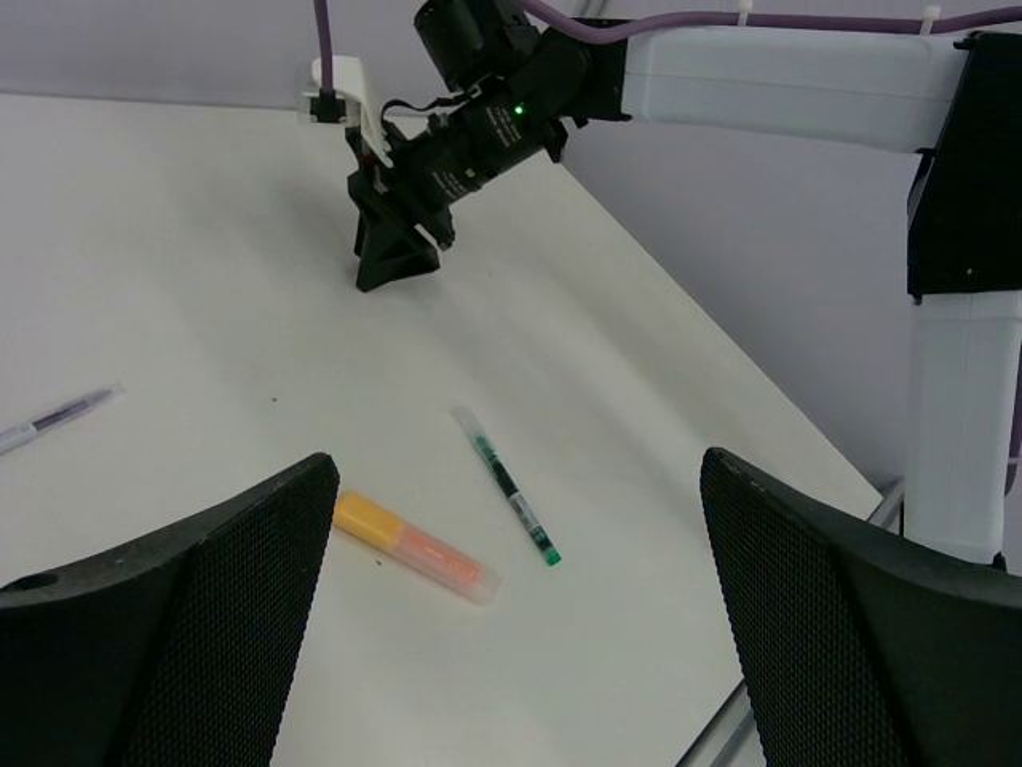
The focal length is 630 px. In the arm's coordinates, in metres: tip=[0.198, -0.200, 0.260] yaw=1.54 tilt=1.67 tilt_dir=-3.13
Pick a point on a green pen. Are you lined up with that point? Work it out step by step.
Green pen: pixel (463, 414)
Where the gripper would land if lowered straight down: (303, 752)
Offset right in the picture: about 0.067 m
Offset up in the picture: about 0.251 m
Picture right, in the arm's axes = (cos(yaw), sin(yaw)) = (cos(1.54), sin(1.54)) = (0.031, 1.000)
Picture up, in the arm's axes = (-sin(yaw), cos(yaw)) = (-1.000, 0.031)
Move = offset right * picture right + offset up * picture up = 0.067 * (0.031, 1.000) + 0.251 * (-1.000, 0.031) = (-0.249, 0.075) m
New position = tip + move = (0.198, -0.200) + (-0.249, 0.075) = (-0.051, -0.125) m
Distance to move = sqrt((-0.249)^2 + 0.075^2) = 0.260 m
Lined up (within 0.02 m)? 0.260 >= 0.02, so no
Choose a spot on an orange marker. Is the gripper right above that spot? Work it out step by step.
Orange marker: pixel (360, 518)
Where the gripper would land if lowered straight down: (303, 752)
Offset right in the picture: about 0.002 m
Offset up in the picture: about 0.128 m
Picture right, in the arm's axes = (cos(yaw), sin(yaw)) = (cos(1.54), sin(1.54)) = (0.031, 1.000)
Picture up, in the arm's axes = (-sin(yaw), cos(yaw)) = (-1.000, 0.031)
Move = offset right * picture right + offset up * picture up = 0.002 * (0.031, 1.000) + 0.128 * (-1.000, 0.031) = (-0.128, 0.006) m
New position = tip + move = (0.198, -0.200) + (-0.128, 0.006) = (0.070, -0.194) m
Distance to move = sqrt((-0.128)^2 + 0.006^2) = 0.128 m
Lined up (within 0.02 m)? 0.128 >= 0.02, so no
